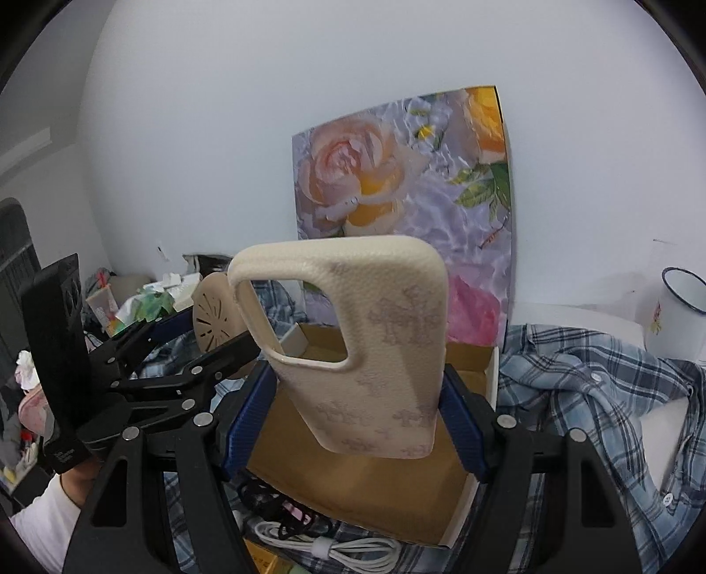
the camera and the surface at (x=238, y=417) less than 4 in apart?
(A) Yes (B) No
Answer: A
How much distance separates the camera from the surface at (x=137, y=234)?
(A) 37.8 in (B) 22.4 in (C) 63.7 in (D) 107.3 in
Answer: A
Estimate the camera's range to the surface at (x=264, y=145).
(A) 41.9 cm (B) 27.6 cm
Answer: A
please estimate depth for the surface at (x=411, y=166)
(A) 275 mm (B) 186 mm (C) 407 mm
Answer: A
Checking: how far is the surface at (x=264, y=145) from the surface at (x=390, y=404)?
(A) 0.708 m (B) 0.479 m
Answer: B
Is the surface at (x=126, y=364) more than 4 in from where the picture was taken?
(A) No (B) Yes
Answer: B
